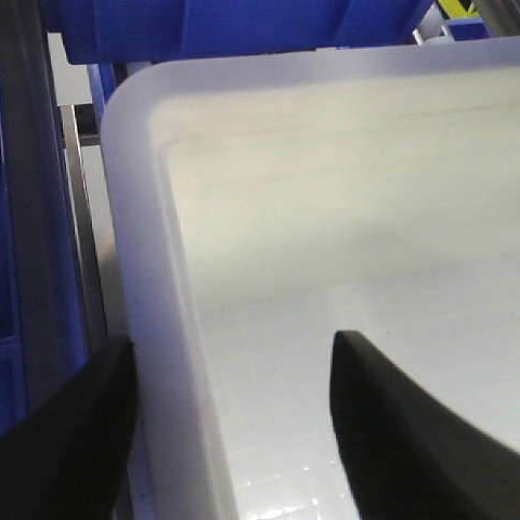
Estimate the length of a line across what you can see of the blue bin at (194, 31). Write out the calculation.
Real size: about 29.3 cm
Edge pixels: (62, 31), (411, 31)
Apparent size = 411 - 62 = 349 px
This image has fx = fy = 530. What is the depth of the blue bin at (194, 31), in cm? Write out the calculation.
Distance from the camera = focal length * real size / apparent size = 530 * 29.3 / 349 = 44.5 cm
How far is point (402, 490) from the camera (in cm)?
8.0
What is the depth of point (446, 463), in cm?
7.1
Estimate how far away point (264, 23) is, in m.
0.439
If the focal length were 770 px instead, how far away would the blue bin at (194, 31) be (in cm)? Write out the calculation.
Distance from the camera = focal length * real size / apparent size = 770 * 29.3 / 349 = 64.6 cm
